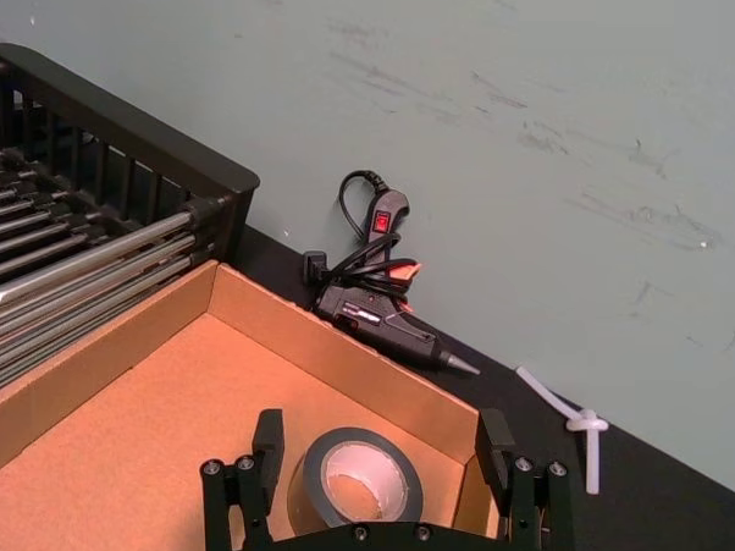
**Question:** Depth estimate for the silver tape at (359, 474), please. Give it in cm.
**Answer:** 24.3 cm

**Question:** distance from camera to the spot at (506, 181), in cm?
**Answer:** 32.5 cm

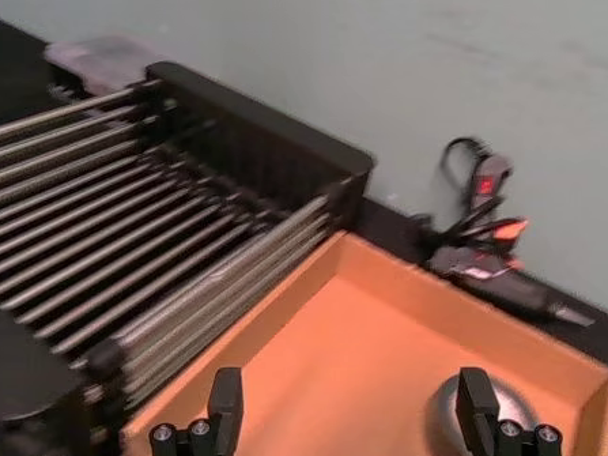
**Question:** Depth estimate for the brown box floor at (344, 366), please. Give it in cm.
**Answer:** 33.6 cm

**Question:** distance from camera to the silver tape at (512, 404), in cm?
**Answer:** 29.7 cm

